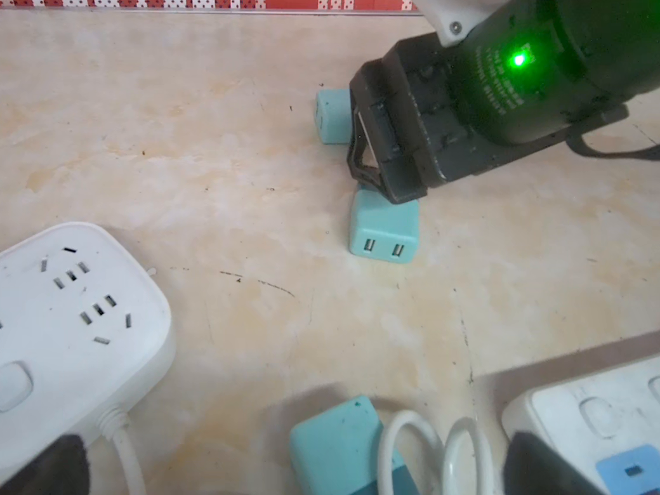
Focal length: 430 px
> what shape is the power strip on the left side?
it's a flat rectangle with rounded corners.
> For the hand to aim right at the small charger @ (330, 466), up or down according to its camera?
Needs to go down.
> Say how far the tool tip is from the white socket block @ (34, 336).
Approximately 15 cm.
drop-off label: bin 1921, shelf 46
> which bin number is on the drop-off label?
the label says bin 1921.
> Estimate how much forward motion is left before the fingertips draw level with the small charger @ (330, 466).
Around 5 cm to go.
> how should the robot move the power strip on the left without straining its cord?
grip the body, don't pull the cable
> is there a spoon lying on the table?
no, there's no spoon on the table.
